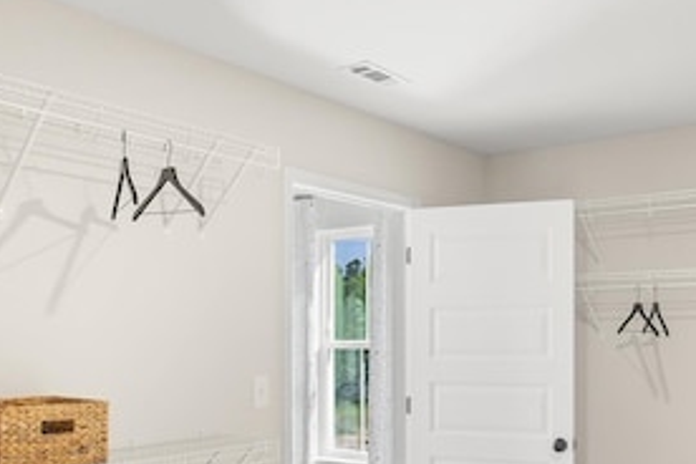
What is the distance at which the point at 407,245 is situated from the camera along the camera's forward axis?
14.0 feet

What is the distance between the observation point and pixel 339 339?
224 inches

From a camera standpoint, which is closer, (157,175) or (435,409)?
(157,175)

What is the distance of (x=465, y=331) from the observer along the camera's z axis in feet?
13.3

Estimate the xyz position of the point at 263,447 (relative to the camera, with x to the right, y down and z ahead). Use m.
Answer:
(-0.32, 0.84, 3.30)

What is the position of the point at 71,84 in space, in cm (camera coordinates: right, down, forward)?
(-86, -45, 294)

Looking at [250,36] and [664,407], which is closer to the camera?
[250,36]

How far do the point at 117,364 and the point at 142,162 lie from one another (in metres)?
0.71

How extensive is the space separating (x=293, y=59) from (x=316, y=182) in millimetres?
601

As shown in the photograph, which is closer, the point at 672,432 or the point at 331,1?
the point at 331,1

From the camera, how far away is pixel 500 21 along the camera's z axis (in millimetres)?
2880

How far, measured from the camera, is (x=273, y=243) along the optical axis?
138 inches

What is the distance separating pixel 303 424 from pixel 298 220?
1358mm

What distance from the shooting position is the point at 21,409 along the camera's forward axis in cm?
234

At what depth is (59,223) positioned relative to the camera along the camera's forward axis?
2.86 metres

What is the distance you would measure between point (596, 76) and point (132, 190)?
182cm

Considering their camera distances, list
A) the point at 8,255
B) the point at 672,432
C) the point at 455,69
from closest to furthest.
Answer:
the point at 8,255 → the point at 455,69 → the point at 672,432

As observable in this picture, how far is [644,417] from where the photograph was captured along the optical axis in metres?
4.06

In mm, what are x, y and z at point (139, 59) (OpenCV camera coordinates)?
(-691, -574, 3139)

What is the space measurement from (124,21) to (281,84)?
2.43ft

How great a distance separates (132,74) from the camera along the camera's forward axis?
10.2ft

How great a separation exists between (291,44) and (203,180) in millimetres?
603

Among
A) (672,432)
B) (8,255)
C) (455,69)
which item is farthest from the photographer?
(672,432)
